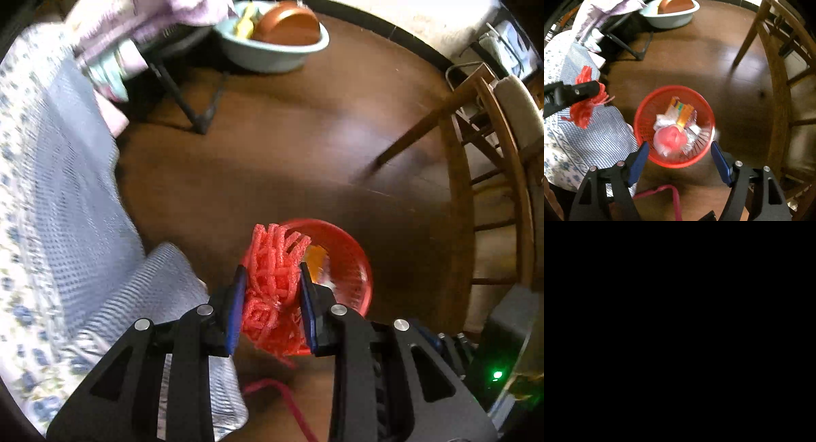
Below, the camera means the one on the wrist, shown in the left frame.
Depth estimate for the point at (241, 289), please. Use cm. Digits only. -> 9.1
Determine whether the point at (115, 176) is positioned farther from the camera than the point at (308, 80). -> No
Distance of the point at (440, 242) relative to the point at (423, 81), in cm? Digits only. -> 86.9
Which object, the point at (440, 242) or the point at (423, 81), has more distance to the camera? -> point at (423, 81)
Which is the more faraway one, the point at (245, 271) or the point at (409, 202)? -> point at (409, 202)
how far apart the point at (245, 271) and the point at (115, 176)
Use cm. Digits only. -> 58.6
